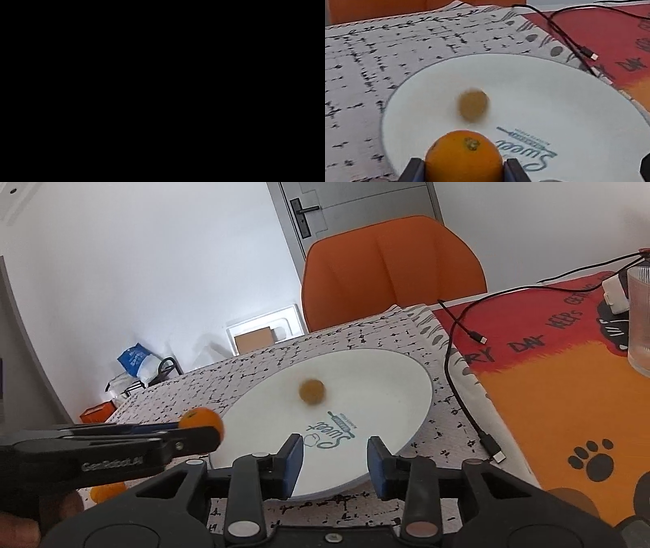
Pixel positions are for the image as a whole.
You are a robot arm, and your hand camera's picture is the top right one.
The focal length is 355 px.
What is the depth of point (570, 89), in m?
0.311
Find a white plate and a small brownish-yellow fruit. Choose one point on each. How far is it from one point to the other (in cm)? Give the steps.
White plate: at (588, 113), depth ≈ 29.5 cm
Small brownish-yellow fruit: at (472, 105), depth ≈ 29.2 cm
Gap across the image ≈ 10.2 cm
Depth gap = 29.5 − 29.2 = 0.3 cm
Straight-line distance = √(gap across the image² + depth gap²) = √(10.2² + 0.3²) = 10.2 cm
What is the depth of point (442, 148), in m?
0.147
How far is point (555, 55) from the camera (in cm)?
40.8
